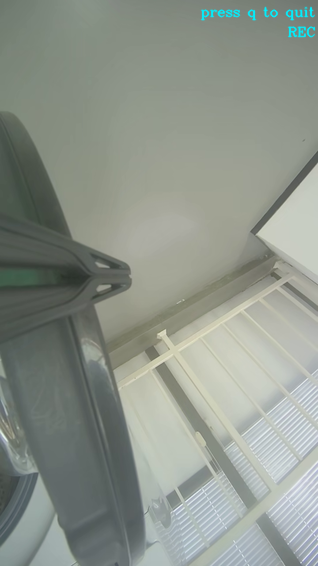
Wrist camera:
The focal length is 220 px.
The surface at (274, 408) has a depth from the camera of 101 centimeters.
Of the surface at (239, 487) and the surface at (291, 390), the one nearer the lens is the surface at (239, 487).
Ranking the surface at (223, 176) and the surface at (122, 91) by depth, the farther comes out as the surface at (223, 176).
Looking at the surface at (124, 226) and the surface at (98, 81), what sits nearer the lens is the surface at (98, 81).
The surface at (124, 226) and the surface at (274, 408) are 109 centimeters apart.
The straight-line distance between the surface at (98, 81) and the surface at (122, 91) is 6 centimeters.
